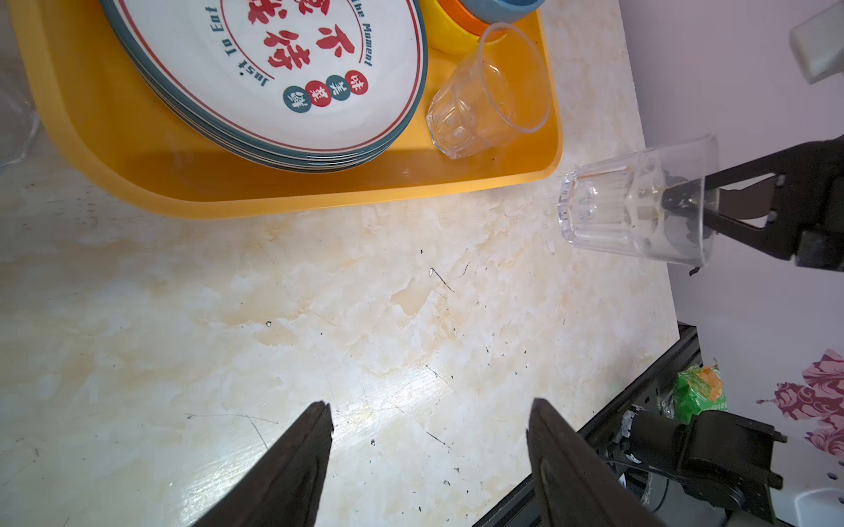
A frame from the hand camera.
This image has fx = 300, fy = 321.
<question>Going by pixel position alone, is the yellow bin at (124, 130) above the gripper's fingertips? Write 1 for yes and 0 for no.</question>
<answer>1</answer>
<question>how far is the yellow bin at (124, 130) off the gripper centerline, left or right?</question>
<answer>left: 178 mm</answer>
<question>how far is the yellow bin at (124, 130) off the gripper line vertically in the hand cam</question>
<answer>up: 69 mm</answer>
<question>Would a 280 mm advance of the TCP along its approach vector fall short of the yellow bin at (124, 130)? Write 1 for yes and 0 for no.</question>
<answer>0</answer>
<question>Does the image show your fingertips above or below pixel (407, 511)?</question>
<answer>above</answer>
